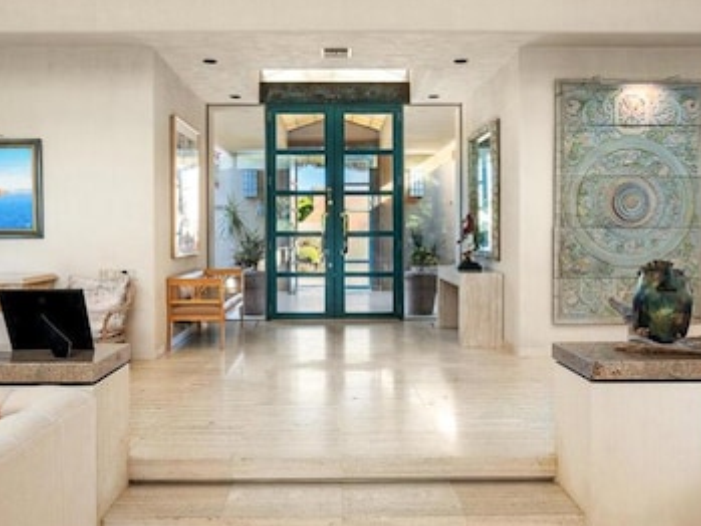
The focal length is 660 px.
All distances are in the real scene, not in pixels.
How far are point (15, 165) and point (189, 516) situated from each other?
4.28 m

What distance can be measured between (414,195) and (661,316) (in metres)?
6.58

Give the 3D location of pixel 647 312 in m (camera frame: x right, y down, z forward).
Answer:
(1.33, 0.22, 3.01)

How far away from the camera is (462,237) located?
739 centimetres

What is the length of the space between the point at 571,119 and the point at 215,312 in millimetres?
3763

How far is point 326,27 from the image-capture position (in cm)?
523

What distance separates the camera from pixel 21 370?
2.69m

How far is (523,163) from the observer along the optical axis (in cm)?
610

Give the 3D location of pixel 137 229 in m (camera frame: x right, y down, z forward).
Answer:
(-1.93, -0.30, 5.97)

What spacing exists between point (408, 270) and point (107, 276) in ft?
14.3

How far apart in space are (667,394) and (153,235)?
4.52 m

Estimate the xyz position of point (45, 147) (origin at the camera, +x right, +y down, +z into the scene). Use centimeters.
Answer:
(-275, -104, 591)

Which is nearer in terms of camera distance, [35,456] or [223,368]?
[35,456]

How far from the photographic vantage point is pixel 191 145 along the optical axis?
299 inches

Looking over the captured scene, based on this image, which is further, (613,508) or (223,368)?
(223,368)

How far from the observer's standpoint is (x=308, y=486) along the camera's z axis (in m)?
3.21

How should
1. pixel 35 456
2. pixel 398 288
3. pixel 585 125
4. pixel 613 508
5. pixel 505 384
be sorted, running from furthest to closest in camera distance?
1. pixel 398 288
2. pixel 585 125
3. pixel 505 384
4. pixel 613 508
5. pixel 35 456

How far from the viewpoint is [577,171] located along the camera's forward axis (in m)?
6.08

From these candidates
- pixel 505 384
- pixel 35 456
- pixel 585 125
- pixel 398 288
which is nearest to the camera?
pixel 35 456

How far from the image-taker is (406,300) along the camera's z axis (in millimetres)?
9092

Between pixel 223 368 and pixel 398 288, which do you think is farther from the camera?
pixel 398 288

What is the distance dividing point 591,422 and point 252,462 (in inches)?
62.8

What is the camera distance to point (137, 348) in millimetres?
5988
